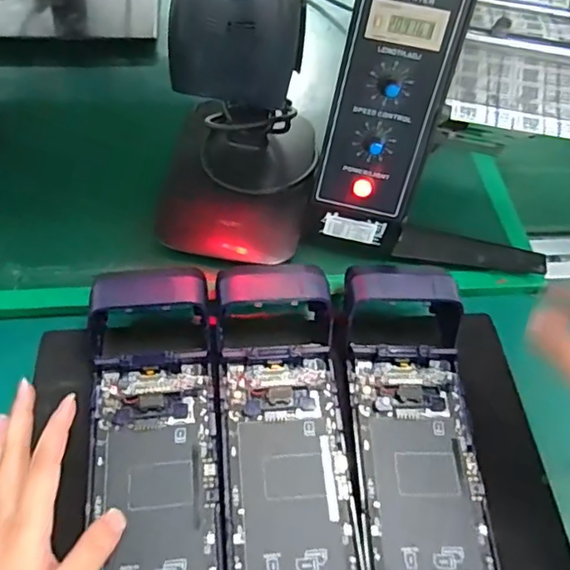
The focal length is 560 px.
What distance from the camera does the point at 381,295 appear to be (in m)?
0.402

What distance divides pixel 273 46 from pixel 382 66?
0.357 feet

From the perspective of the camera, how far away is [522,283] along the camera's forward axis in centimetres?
46.9

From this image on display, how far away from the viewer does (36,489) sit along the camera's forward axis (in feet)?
1.021

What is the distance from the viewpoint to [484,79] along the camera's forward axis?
38.2 cm

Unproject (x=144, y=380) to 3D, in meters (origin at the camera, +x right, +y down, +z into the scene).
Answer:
(-0.097, 0.064, 0.388)

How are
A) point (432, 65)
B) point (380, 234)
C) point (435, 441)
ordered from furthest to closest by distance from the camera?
1. point (380, 234)
2. point (435, 441)
3. point (432, 65)

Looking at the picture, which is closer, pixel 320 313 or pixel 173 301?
pixel 173 301

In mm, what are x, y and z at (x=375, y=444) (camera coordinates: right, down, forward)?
(59, 104, 386)

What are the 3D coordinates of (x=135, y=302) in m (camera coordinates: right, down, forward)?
(-0.104, 0.011, 0.383)

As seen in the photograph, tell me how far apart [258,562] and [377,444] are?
0.104 meters

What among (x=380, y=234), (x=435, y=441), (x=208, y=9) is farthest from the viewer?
(x=380, y=234)

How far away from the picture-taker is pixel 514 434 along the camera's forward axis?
0.422m

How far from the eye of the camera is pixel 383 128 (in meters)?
0.384

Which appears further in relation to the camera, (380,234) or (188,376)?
(380,234)

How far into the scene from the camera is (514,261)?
467 millimetres

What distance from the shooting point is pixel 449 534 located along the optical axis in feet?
1.199

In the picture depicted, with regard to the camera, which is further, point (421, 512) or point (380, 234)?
point (380, 234)

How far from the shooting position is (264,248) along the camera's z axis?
1.483ft

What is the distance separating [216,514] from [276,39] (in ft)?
0.916

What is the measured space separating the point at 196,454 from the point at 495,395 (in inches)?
8.95

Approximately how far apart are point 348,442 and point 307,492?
0.042 m

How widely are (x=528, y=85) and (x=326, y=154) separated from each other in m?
0.144
